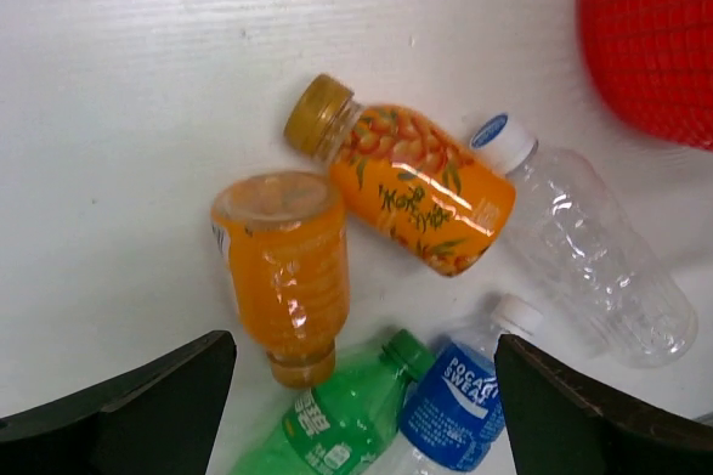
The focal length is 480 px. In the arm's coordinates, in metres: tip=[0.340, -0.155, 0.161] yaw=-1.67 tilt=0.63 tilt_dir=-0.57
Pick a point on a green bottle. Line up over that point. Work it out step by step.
Green bottle: pixel (338, 425)
Going straight down, the gripper lands at: (314, 271)
Offset right in the picture ≈ 0.013 m
Offset up in the picture ≈ -0.098 m
Picture right, in the arm's axes = (cos(yaw), sin(yaw)) = (cos(-1.67), sin(-1.67)) = (-0.099, -0.995)
Picture up, in the arm's axes = (-sin(yaw), cos(yaw)) = (0.995, -0.099)
Move = offset right × picture right + offset up × picture up = 0.013 × (-0.099, -0.995) + (-0.098) × (0.995, -0.099) = (-0.099, -0.003) m
Goal = tip + move = (0.340, -0.155) + (-0.099, -0.003) = (0.241, -0.158) m
Distance to move = √((-0.099)² + (-0.003)²) = 0.099 m
Lined up already (within 0.02 m)? 0.099 ≥ 0.02, so no
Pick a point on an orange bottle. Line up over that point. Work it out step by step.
Orange bottle: pixel (406, 176)
Going straight down, the gripper lands at: (314, 271)
Offset right in the picture ≈ 0.047 m
Offset up in the picture ≈ 0.042 m
Picture right, in the arm's axes = (cos(yaw), sin(yaw)) = (cos(-1.67), sin(-1.67)) = (-0.099, -0.995)
Picture up, in the arm's axes = (-sin(yaw), cos(yaw)) = (0.995, -0.099)
Move = offset right × picture right + offset up × picture up = 0.047 × (-0.099, -0.995) + 0.042 × (0.995, -0.099) = (0.037, -0.051) m
Goal = tip + move = (0.340, -0.155) + (0.037, -0.051) = (0.377, -0.206) m
Distance to move = √(0.037² + (-0.051)²) = 0.063 m
Lined up already (within 0.02 m)? 0.063 ≥ 0.02, so no
